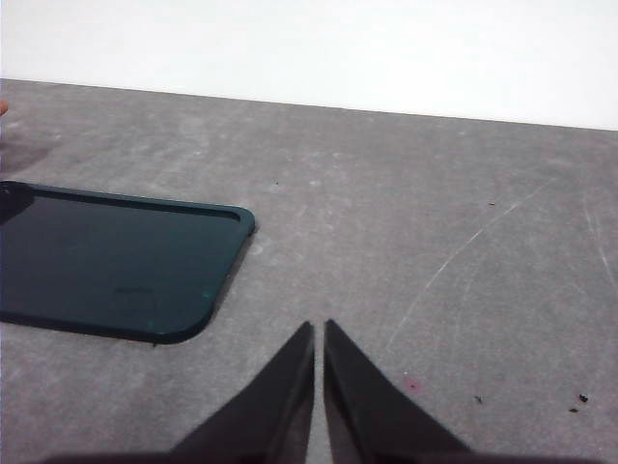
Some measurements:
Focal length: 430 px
Prompt: distance camera point (162, 372)
Response: 252 millimeters from the camera.

Prompt: How far away from the viewer does point (558, 115) sit?
Response: It's about 657 millimeters away.

Prompt: what is distance between point (162, 372) and point (590, 139)
Response: approx 650 millimeters

Prompt: Give the depth of point (543, 373) relative to the camera.
Response: I'd estimate 265 millimeters.

Prompt: Find the distance between point (590, 139) and the camera.
Response: 631 millimeters, roughly.

Prompt: From the camera's viewpoint, is point (600, 188) closer in than point (103, 67)?
Response: yes

